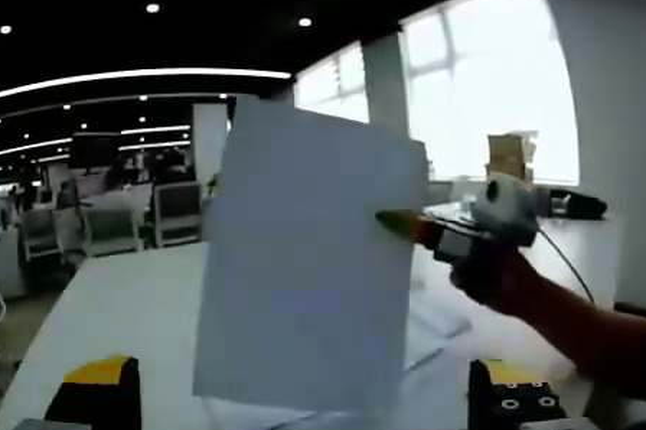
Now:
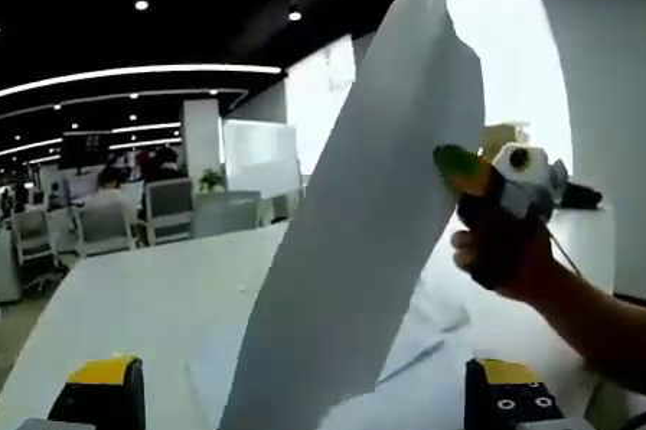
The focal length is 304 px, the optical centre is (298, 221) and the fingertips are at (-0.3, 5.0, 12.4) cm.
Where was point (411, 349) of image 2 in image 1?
[414, 354]
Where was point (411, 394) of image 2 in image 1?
[415, 396]
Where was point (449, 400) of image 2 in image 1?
[452, 401]
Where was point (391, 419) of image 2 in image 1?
[395, 419]
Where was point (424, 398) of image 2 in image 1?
[427, 400]
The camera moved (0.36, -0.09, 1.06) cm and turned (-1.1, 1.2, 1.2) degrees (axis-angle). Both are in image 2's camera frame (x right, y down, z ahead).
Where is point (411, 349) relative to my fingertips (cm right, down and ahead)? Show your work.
Match in image 1: (414, 354)
Lens distortion: too large to triangulate
Depth by eye ≈ 32.8 cm
Right of the camera ≈ 13.7 cm
Down from the camera ≈ 15.6 cm
Offset = (right, down, depth) - fingertips = (13.7, 15.6, 32.8) - (-0.3, 5.0, 12.4) = (14.0, 10.6, 20.4) cm
Between the fingers? no
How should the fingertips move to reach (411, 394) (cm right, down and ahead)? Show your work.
Match in image 1: (415, 396)
Lens distortion: too large to triangulate
Depth by eye ≈ 25.7 cm
Right of the camera ≈ 11.5 cm
Down from the camera ≈ 17.5 cm
Offset = (right, down, depth) - fingertips = (11.5, 17.5, 25.7) - (-0.3, 5.0, 12.4) = (11.8, 12.5, 13.3) cm
Between the fingers? no
